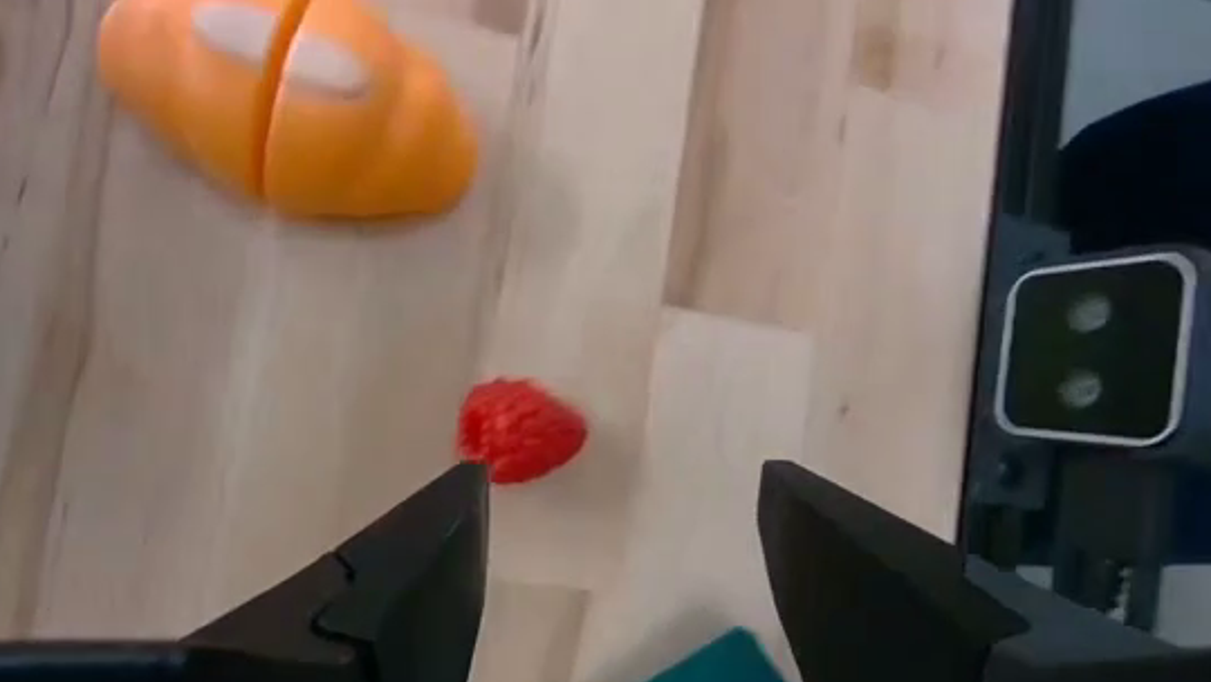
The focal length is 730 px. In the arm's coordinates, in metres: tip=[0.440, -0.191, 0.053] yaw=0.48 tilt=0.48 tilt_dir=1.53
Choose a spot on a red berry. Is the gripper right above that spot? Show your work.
Red berry: pixel (519, 431)
Spot straight below the gripper: (563, 475)
Gap right in the image ≈ -0.011 m
Gap up in the image ≈ 0.010 m
Image right, in the arm's axes = (cos(yaw), sin(yaw)) = (cos(0.48), sin(0.48)) = (0.887, 0.462)
Image up, in the arm's axes = (-sin(yaw), cos(yaw)) = (-0.462, 0.887)
Move = gap right × image right + gap up × image up = -0.011 × (0.887, 0.462) + 0.010 × (-0.462, 0.887) = (-0.014, 0.004) m
New position = tip + move = (0.440, -0.191) + (-0.014, 0.004) = (0.426, -0.187) m
Length of the move = √((-0.014)² + 0.004²) = 0.015 m
Lined up (within 0.02 m)? 0.015 < 0.02, so yes
